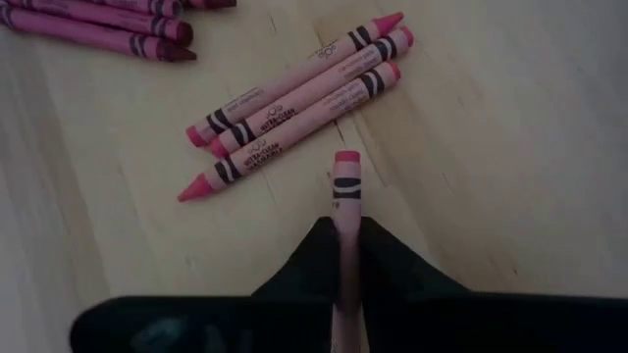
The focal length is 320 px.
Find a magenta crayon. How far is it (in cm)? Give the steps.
Location: (391, 45)
Edge pixels: (211, 150), (411, 34)
Apparent span = √((411 - 211)² + (150 - 34)²) = 231 px
Physical span ≈ 8.4 cm
Distance from the camera = focal length · physical span / apparent span = 320 · 8.4 / 231 = 11.6 cm
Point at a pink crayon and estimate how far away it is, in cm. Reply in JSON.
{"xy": [144, 24], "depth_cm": 12.4}
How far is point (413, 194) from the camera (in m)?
0.113
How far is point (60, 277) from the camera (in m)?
0.118
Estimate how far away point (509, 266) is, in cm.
10.7
